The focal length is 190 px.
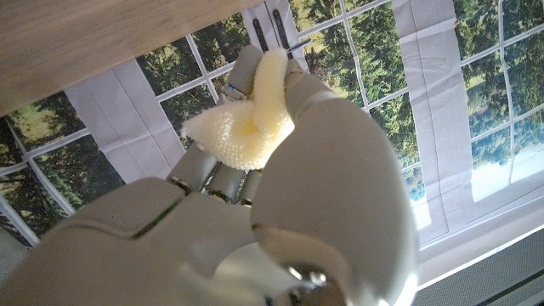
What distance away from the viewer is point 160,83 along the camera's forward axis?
40.4 centimetres

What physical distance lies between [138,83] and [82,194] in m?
0.267

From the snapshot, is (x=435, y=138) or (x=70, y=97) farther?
(x=435, y=138)

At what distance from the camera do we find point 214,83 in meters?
0.417

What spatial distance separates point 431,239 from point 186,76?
82.3 centimetres

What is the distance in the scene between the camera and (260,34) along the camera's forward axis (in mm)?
403

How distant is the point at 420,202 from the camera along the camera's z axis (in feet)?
1.862

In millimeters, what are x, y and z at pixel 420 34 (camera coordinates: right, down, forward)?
(350, -280, 456)

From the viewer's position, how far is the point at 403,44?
1.492ft

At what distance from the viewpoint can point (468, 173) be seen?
564mm

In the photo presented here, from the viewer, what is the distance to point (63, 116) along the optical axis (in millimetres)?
387

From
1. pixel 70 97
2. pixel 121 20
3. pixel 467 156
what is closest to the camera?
pixel 121 20

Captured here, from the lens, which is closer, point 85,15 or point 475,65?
point 85,15

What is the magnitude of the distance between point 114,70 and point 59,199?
0.969ft

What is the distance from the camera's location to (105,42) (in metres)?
0.287

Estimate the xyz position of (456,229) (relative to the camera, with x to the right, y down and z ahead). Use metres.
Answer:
(0.580, 0.208, 0.606)

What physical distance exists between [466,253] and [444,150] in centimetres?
36.0
